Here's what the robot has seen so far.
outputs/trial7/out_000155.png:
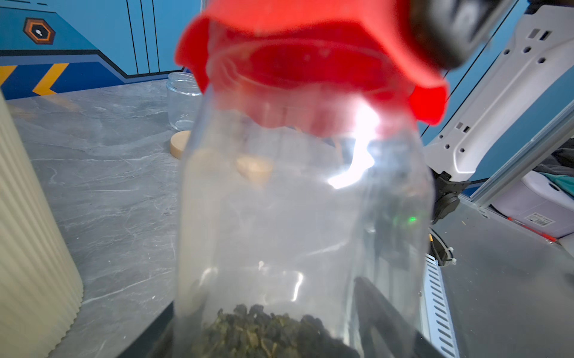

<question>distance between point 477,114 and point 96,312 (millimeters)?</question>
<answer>Approximately 493 millimetres.</answer>
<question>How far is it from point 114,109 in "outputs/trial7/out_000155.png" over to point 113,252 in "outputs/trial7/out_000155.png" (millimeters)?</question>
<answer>Approximately 362 millimetres.</answer>
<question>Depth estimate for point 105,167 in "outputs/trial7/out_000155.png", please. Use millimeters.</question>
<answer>Approximately 334 millimetres.</answer>
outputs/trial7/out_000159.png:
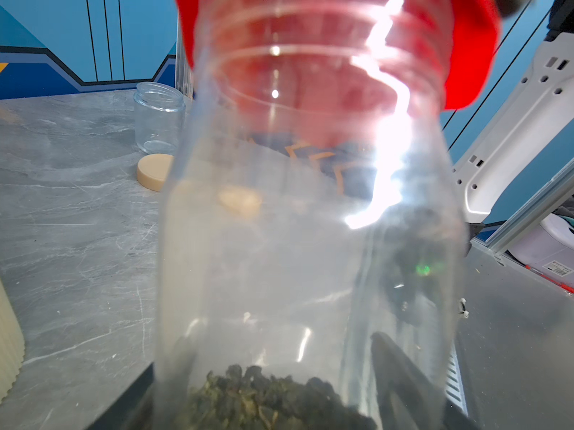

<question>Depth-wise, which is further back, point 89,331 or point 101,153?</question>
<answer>Point 101,153.</answer>
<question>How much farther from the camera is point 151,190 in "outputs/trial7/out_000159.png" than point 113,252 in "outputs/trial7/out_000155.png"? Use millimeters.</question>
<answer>140 millimetres.</answer>
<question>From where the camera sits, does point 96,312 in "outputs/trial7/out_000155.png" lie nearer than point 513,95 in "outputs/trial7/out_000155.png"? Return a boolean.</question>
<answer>True</answer>
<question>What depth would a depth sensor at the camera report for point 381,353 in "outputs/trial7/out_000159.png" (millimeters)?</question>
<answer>Approximately 88 millimetres.</answer>
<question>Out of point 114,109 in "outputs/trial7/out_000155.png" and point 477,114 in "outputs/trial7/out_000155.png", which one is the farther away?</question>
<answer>Point 114,109 in "outputs/trial7/out_000155.png".</answer>
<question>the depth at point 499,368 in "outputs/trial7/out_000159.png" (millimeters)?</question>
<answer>Approximately 359 millimetres.</answer>
